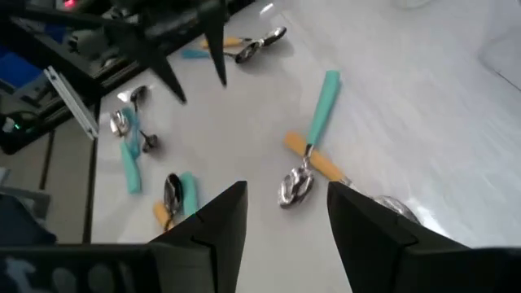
Question for the scene: gripper goes 30 centimeters ahead in its facing direction — is the spoon located at (297, 182) still beyond it? Yes or no?
no

sideways + vertical offset from gripper axis to the teal handle located at (331, 80)
Roughly is fine.
8 centimeters right, then 2 centimeters up

Along the approach vector, what's the offset from the TCP to the teal handle located at (331, 80)? Roughly is fine.
27 centimeters

Is the orange handle located at (294, 139) located on the left relative to the gripper in this image? Yes or no?
no

To grab the spoon located at (297, 182), do I steer left or right?
right

What depth does the camera see the orange handle located at (294, 139) at? Roughly is fine.
33 centimeters

